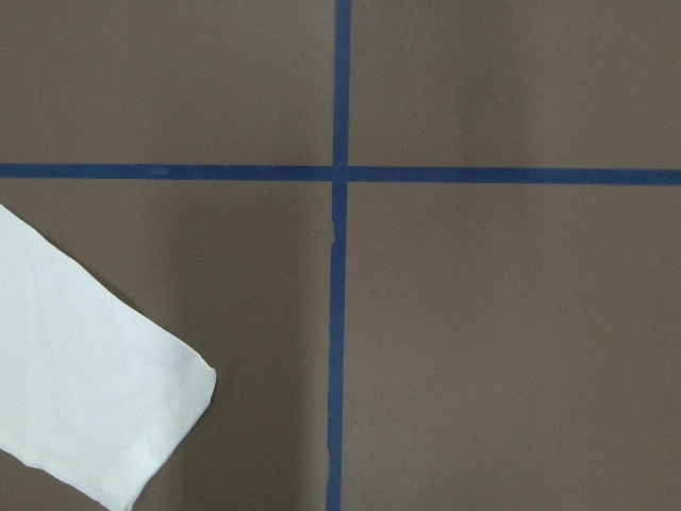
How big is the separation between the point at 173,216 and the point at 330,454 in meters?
0.189

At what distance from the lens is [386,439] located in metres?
0.324

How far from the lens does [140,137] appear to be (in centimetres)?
32.6

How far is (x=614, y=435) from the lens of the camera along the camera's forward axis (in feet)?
1.034

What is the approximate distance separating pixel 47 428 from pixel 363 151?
0.937 feet

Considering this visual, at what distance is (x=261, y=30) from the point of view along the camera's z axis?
12.52 inches

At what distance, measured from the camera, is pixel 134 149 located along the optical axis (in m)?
0.326

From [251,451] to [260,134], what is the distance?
21.1 centimetres

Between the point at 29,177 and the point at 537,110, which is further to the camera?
the point at 29,177

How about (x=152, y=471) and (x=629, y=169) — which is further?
(x=152, y=471)

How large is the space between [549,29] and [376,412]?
26.8 cm

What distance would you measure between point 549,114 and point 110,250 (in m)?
0.300

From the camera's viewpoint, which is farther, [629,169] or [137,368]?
[137,368]

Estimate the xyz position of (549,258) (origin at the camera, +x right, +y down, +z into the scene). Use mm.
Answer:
(132, 3, 313)

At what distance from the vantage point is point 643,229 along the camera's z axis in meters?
0.309

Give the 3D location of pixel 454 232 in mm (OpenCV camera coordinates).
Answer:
(73, -14, 316)

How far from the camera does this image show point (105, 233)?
330mm

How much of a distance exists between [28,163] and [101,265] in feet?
0.280

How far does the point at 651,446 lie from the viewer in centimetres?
31.4

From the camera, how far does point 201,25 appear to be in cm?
32.0

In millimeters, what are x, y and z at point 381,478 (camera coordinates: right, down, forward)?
(26, 148, 325)
